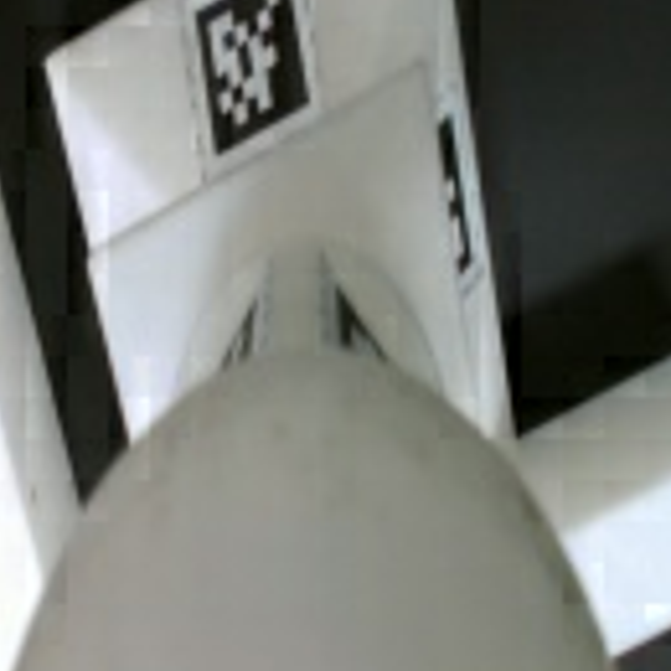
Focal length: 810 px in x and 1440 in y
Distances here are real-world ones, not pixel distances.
The distance of the point at (652, 286) from the point at (234, 286) is about 121 mm.
From where the picture was taken, the point at (18, 503) is about 167 mm away.
The camera's distance to the point at (652, 286) comes out to 203 mm.
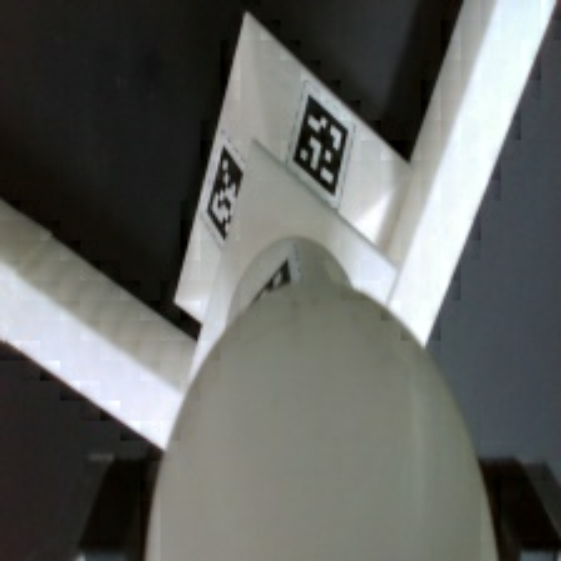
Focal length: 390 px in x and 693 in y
The distance of the point at (131, 331) from the point at (514, 311) is about 193 mm.
From where the picture was taken, the point at (56, 28) is about 179 mm away.
The camera's distance to the point at (414, 326) comes out to 175 mm.
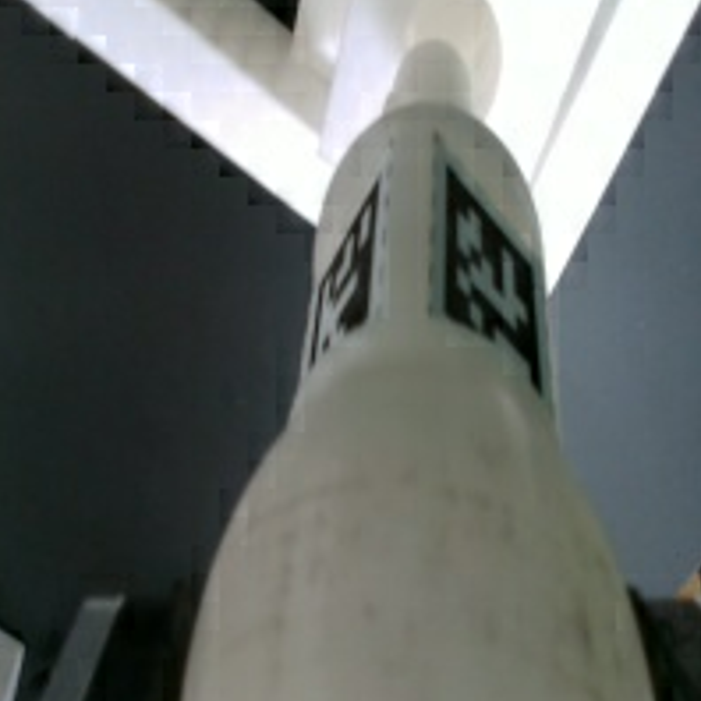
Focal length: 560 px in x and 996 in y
The distance of the point at (196, 90) from the point at (69, 97) is about 76 mm.
From where the picture was taken, the point at (69, 97) is about 232 mm away.
The camera's distance to the point at (196, 90) comes out to 189 mm.
